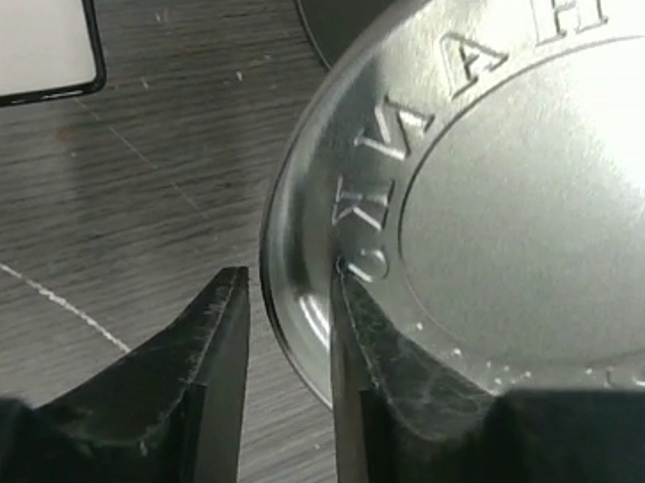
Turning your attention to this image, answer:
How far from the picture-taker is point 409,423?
0.07 m

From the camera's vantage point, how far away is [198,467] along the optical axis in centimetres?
8.8

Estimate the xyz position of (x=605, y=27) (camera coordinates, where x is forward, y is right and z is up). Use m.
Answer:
(0.126, 0.051, 0.039)

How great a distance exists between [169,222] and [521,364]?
125 millimetres

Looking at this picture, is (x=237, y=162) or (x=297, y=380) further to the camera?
(x=297, y=380)

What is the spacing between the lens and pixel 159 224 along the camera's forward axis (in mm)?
234

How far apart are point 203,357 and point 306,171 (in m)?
0.05

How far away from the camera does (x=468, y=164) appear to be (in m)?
0.14

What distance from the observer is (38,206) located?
0.698 ft

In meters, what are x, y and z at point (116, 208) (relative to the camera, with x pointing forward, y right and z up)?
(0.226, -0.068, 0.011)

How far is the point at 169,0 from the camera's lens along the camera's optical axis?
22.6cm

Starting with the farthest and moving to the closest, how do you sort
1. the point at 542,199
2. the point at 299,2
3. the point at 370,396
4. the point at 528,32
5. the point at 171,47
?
the point at 299,2, the point at 171,47, the point at 542,199, the point at 528,32, the point at 370,396

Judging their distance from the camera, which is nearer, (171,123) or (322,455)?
(171,123)

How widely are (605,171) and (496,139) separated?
25 mm

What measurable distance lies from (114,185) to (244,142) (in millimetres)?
49

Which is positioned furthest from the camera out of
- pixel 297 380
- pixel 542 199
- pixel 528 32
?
pixel 297 380

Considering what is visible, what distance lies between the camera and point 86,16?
191mm

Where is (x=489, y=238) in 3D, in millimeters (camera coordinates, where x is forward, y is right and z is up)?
(151, 36, 1)

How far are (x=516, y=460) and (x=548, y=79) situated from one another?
0.10 meters

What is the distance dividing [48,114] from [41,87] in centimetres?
2.7

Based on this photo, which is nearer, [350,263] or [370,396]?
[370,396]

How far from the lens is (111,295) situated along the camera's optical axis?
229mm

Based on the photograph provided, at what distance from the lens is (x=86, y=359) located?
0.745 ft
